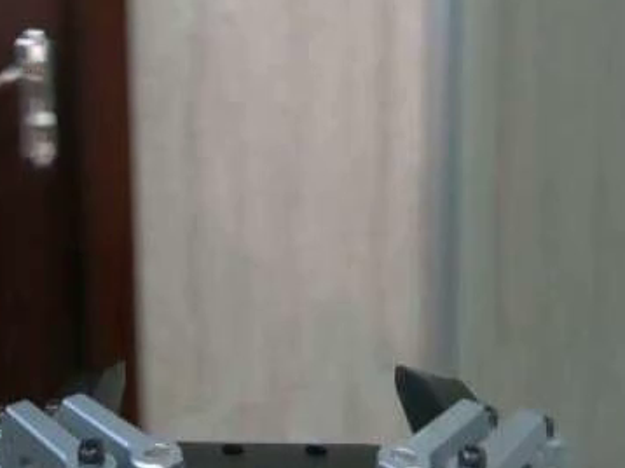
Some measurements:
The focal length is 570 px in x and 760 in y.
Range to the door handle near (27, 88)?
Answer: Approximately 30.0in.
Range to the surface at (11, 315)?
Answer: Approximately 31.3in.
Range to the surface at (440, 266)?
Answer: Approximately 37.9in.
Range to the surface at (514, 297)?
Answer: Approximately 43.2in.
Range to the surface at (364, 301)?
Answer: Approximately 37.2in.
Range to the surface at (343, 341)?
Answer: Approximately 36.8in.
